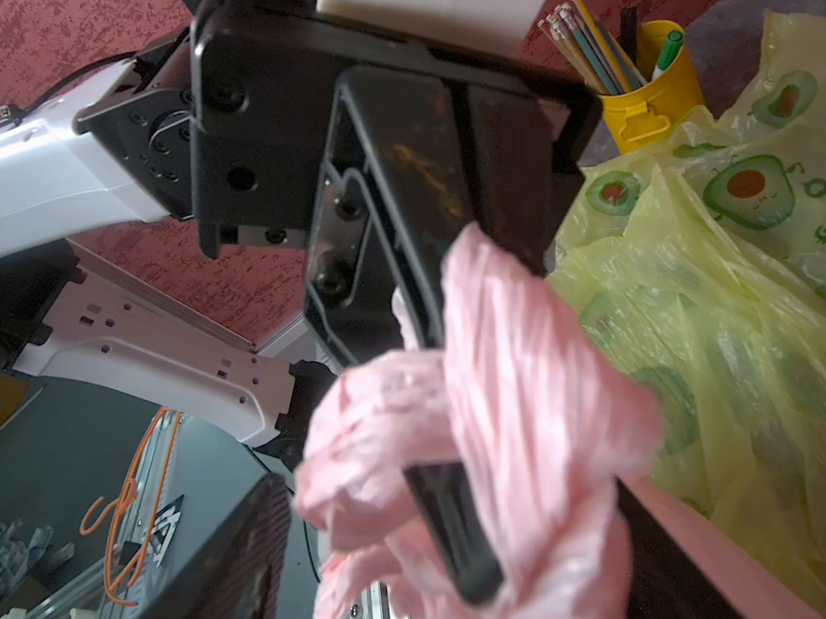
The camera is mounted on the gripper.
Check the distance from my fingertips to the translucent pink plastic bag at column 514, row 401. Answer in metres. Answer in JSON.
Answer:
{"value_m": 0.054}
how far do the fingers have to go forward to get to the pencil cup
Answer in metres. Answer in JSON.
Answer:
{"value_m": 0.368}
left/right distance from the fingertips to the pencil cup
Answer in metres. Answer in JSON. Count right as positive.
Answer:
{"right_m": 0.194}
